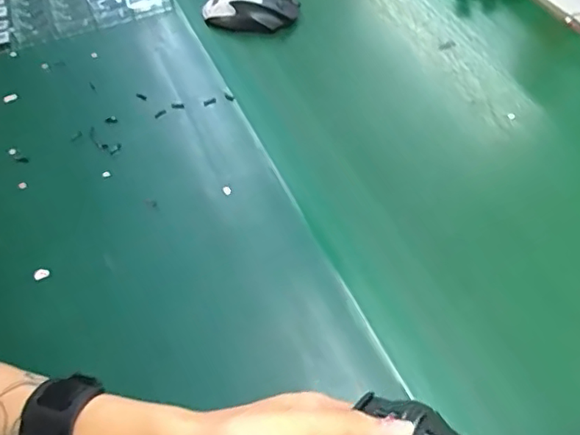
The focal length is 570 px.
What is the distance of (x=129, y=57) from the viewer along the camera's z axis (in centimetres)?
63.3

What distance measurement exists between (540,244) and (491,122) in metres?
0.39

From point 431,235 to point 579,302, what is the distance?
22.9 centimetres

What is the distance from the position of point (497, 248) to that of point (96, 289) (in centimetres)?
67.8

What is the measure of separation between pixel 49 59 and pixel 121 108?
5.25 inches

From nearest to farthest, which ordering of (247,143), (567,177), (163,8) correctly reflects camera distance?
(247,143) → (163,8) → (567,177)

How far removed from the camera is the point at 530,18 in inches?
30.03

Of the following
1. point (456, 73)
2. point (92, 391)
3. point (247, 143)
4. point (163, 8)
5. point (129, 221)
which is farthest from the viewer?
point (163, 8)

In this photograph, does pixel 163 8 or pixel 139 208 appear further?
pixel 163 8

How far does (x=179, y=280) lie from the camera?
0.48 metres

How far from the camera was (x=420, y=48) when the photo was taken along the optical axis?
65.1cm

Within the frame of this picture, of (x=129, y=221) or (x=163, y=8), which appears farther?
(x=163, y=8)

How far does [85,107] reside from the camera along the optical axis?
1.902 feet

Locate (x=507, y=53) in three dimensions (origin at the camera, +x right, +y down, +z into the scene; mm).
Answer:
(299, -228, 801)

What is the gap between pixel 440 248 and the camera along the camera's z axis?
3.200 ft

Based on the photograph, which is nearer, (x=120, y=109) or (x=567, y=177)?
(x=120, y=109)

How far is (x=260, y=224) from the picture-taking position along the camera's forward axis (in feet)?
1.63

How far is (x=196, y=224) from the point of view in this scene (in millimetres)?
500

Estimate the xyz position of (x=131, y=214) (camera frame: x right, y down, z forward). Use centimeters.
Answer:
(-14.4, -0.3, 50.5)

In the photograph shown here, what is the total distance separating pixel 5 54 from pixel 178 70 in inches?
8.56

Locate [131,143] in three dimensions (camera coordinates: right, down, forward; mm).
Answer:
(-160, -74, 560)

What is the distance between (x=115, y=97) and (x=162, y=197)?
15.2cm

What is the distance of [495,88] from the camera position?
0.61 m
